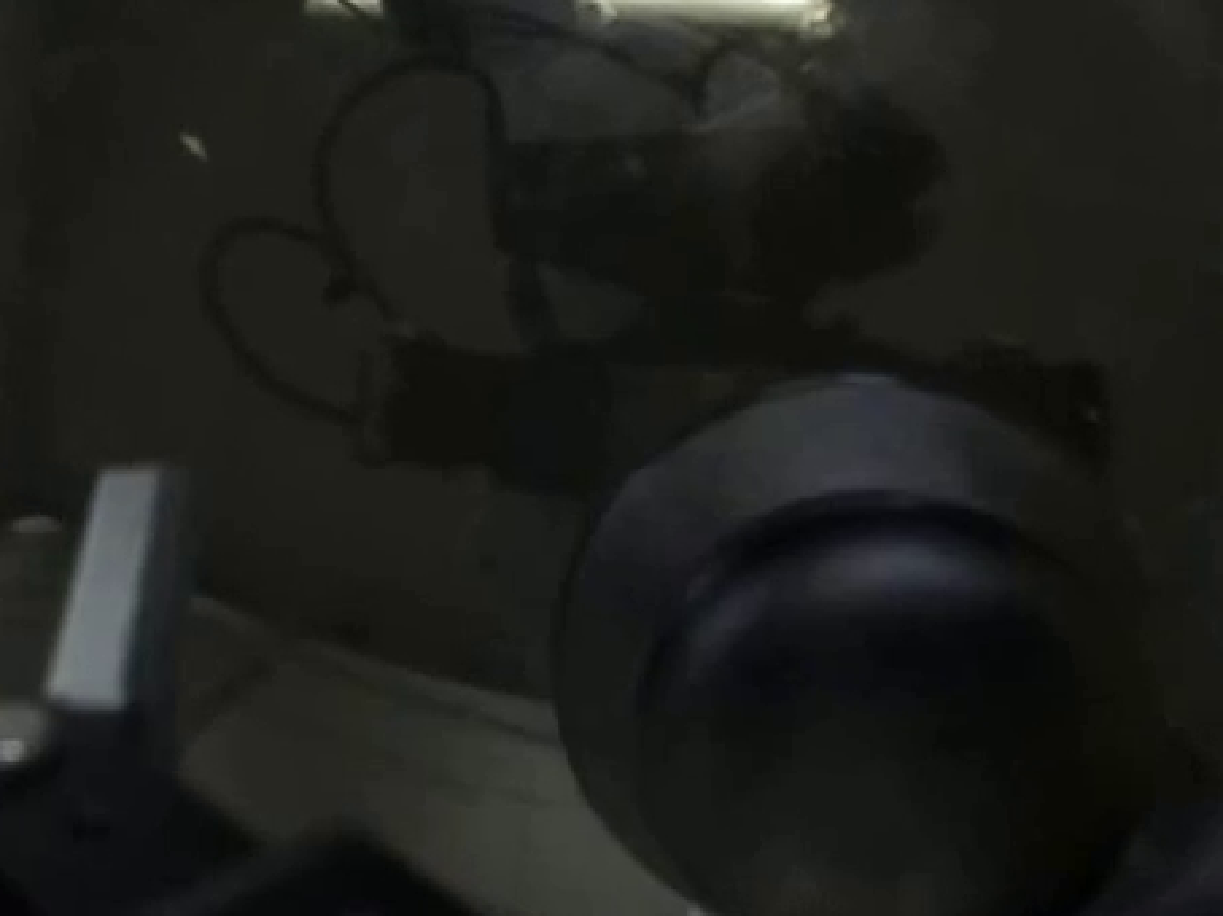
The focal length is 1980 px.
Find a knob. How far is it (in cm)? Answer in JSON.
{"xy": [882, 696], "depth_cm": 17.5}
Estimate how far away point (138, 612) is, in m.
0.132
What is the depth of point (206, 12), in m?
0.243
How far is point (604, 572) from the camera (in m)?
0.196
